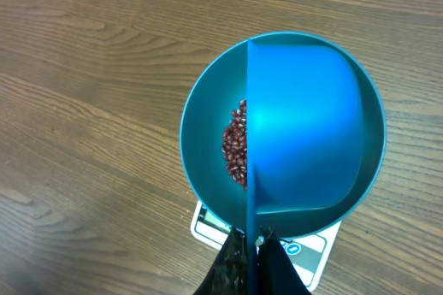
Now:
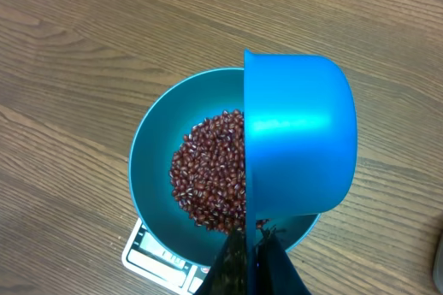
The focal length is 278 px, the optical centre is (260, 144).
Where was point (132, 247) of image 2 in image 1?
[199, 219]
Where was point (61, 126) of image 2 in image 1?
[131, 116]
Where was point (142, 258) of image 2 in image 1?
[208, 229]
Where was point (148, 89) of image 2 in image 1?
[198, 70]
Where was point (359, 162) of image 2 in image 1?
[428, 120]
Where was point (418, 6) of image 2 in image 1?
out of view
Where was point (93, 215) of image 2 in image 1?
[165, 192]
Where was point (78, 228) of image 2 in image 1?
[154, 204]
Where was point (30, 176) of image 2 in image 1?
[113, 161]
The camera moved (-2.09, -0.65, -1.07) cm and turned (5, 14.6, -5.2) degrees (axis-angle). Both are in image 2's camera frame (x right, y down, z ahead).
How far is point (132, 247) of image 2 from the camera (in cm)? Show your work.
Match in image 1: (199, 219)
Lens distortion: small
Corrected for the turn = (199, 219) rotated by (-5, -14.6, 5.2) degrees = (106, 245)
Parallax in x = 106 − 132 = -26 px
Pixels from centre = 106 − 260 = -154 px
Depth = (focal length × move right − pixels from centre × move ahead) / parallax = (278 × (-2.09) − (-154) × (-1.07)) / (-26) = (-581.02 − 164.78) / (-26) = -745.8 / (-26) = 28.7 cm
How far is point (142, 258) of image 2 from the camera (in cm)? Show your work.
Match in image 1: (208, 229)
Lens distortion: small
Corrected for the turn = (208, 229) rotated by (-5, -14.6, 5.2) degrees = (116, 256)
Parallax in x = 116 − 142 = -26 px
Pixels from centre = 116 − 260 = -144 px
Depth = (focal length × move right − pixels from centre × move ahead) / parallax = (278 × (-2.09) − (-144) × (-1.07)) / (-26) = (-581.02 − 154.08) / (-26) = -735.1 / (-26) = 28.3 cm
